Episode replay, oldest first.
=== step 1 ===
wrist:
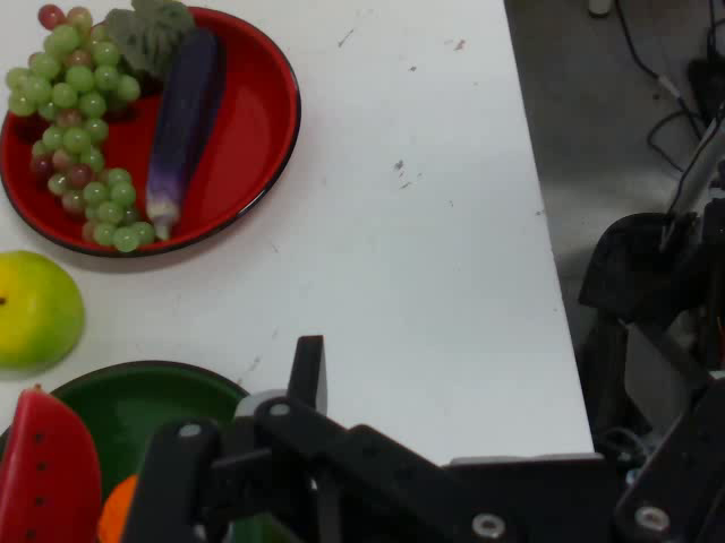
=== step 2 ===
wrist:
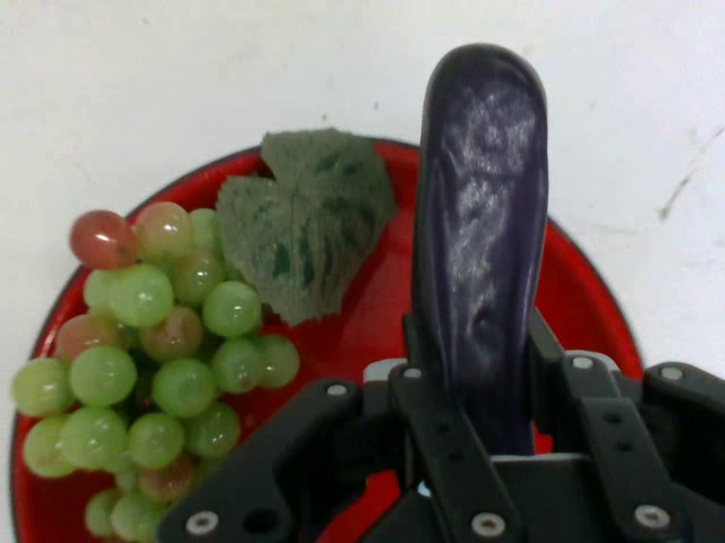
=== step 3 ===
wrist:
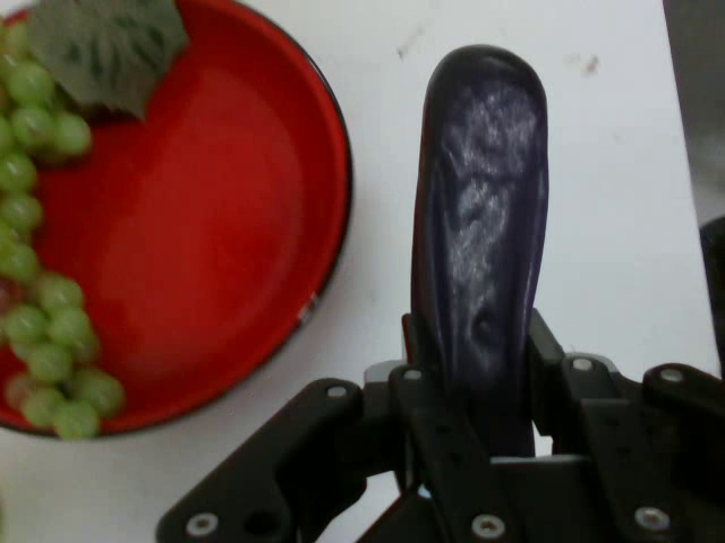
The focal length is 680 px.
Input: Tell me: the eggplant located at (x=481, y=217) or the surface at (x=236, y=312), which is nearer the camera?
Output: Of the eggplant located at (x=481, y=217) and the surface at (x=236, y=312), the lower depth value goes to the eggplant located at (x=481, y=217).
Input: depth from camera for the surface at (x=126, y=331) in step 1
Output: The estimated depth of the surface at (x=126, y=331) in step 1 from the camera is 49.9 cm.
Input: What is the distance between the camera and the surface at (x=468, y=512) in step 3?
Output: As far as I can tell, the surface at (x=468, y=512) in step 3 is 9.6 cm from the camera.
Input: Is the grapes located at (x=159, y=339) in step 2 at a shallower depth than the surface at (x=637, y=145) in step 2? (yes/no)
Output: yes
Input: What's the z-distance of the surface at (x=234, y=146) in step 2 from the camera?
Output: The range from the camera to the surface at (x=234, y=146) in step 2 is 31.9 cm.
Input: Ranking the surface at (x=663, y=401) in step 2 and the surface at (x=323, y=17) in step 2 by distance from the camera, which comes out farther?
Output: From the camera's viewpoint, the farther of the surface at (x=663, y=401) in step 2 and the surface at (x=323, y=17) in step 2 is the surface at (x=323, y=17) in step 2.
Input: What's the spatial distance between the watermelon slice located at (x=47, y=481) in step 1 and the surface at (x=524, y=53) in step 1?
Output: A straight line from the watermelon slice located at (x=47, y=481) in step 1 to the surface at (x=524, y=53) in step 1 would be 116.4 cm long.
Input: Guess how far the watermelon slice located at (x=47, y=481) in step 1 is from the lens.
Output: From where the picture was taken, the watermelon slice located at (x=47, y=481) in step 1 is about 39.7 cm away.
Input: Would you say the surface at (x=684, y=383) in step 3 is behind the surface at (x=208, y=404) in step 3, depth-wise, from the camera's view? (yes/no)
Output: no
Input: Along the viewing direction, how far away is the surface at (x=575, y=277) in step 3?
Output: The surface at (x=575, y=277) in step 3 has a depth from the camera of 35.0 cm.
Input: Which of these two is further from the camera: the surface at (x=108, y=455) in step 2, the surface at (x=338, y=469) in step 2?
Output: Of the surface at (x=108, y=455) in step 2 and the surface at (x=338, y=469) in step 2, the one sitting further away is the surface at (x=108, y=455) in step 2.
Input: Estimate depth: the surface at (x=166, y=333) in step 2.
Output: The distance between the lens and the surface at (x=166, y=333) in step 2 is 23.3 cm.
